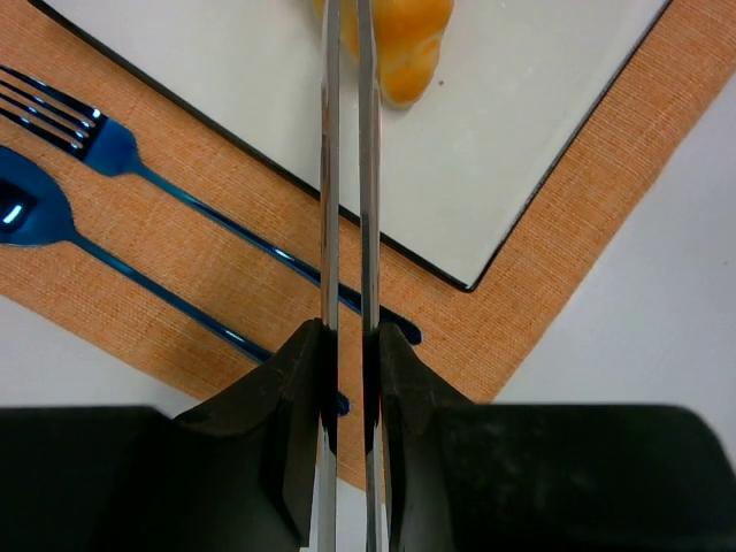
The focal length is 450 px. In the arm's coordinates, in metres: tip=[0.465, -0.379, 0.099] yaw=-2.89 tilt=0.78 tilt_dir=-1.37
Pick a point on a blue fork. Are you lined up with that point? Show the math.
Blue fork: at (104, 138)
Where the gripper would land, going straight down: (350, 301)
Gap right in the image ≈ -0.107 m
Gap up in the image ≈ 0.075 m
Image right, in the arm's axes = (cos(yaw), sin(yaw)) = (cos(-2.89), sin(-2.89)) = (-0.969, -0.249)
Image up, in the arm's axes = (-sin(yaw), cos(yaw)) = (0.249, -0.969)
Move = gap right · image right + gap up · image up = -0.107 · (-0.969, -0.249) + 0.075 · (0.249, -0.969) = (0.122, -0.046) m
New position = tip + move = (0.465, -0.379) + (0.122, -0.046) = (0.587, -0.425) m
Distance to move = √(0.122² + (-0.046)²) = 0.130 m
Lined up (within 0.02 m)? 0.130 ≥ 0.02, so no
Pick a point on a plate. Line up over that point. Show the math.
Plate: at (518, 127)
Where the gripper would land, going straight down: (350, 301)
Gap right in the image ≈ 0.074 m
Gap up in the image ≈ 0.079 m
Image right, in the arm's axes = (cos(yaw), sin(yaw)) = (cos(-2.89), sin(-2.89)) = (-0.969, -0.249)
Image up, in the arm's axes = (-sin(yaw), cos(yaw)) = (0.249, -0.969)
Move = gap right · image right + gap up · image up = 0.074 · (-0.969, -0.249) + 0.079 · (0.249, -0.969) = (-0.052, -0.095) m
New position = tip + move = (0.465, -0.379) + (-0.052, -0.095) = (0.413, -0.474) m
Distance to move = √((-0.052)² + (-0.095)²) = 0.108 m
Lined up already (within 0.02 m)? 0.108 ≥ 0.02, so no
